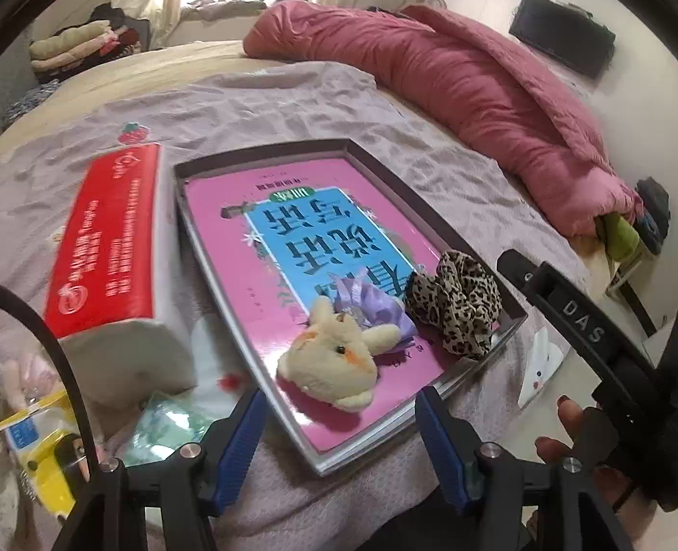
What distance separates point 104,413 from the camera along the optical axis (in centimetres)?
13.6

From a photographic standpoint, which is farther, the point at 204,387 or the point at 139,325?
the point at 204,387

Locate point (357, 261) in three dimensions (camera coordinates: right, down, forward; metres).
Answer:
(0.016, -0.012, 0.263)

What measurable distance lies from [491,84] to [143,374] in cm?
75.9

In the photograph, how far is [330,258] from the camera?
10.14 inches

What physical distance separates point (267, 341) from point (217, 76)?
63.6 cm

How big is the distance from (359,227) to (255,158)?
0.490 ft

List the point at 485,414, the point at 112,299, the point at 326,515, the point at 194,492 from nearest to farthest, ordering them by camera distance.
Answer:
the point at 194,492 → the point at 112,299 → the point at 326,515 → the point at 485,414

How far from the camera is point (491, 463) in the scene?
2.42 inches

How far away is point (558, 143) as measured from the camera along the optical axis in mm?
423

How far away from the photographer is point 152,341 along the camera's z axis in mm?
118

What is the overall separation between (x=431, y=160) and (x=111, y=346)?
1.467 ft

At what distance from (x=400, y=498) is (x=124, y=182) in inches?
11.13

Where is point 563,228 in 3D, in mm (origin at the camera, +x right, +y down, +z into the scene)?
(413, -101, 432)

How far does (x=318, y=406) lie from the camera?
173mm

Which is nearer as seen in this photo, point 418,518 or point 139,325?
point 139,325

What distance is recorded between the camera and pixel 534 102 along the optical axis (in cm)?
45.8

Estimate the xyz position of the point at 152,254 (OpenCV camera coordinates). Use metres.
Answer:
(-0.097, -0.014, 0.133)

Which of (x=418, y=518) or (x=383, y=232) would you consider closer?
(x=418, y=518)

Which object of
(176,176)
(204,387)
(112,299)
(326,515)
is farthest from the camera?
(176,176)

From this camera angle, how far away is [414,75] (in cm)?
64.8

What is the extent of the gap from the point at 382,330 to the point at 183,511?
14.9 centimetres

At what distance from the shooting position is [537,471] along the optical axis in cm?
5.9
